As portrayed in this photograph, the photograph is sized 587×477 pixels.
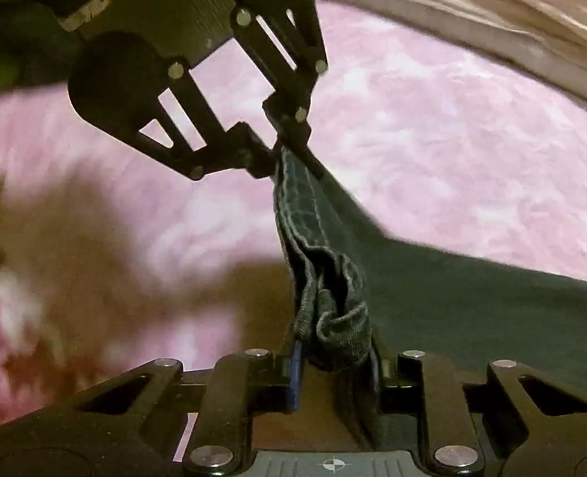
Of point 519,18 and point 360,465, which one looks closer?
point 360,465

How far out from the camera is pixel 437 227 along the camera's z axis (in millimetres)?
435

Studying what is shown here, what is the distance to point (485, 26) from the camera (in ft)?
2.15

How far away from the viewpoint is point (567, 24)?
1.928 feet

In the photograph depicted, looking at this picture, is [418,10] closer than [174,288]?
No

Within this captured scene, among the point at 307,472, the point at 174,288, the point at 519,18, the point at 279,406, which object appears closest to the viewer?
the point at 307,472

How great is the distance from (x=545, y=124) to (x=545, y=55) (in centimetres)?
17.9

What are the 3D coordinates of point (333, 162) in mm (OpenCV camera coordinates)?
(45, -85, 467)

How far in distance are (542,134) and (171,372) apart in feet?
2.31

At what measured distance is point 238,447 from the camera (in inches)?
2.41

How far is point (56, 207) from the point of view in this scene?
33.4 centimetres

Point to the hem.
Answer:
[303,207]

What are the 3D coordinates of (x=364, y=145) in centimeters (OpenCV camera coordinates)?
(8.5, -11.1, 49.3)

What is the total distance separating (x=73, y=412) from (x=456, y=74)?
702mm

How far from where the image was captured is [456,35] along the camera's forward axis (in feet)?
2.25

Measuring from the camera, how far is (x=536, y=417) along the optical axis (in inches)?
2.42

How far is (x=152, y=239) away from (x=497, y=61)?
707 mm

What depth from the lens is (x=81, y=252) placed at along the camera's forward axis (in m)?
0.31

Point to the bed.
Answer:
[474,162]
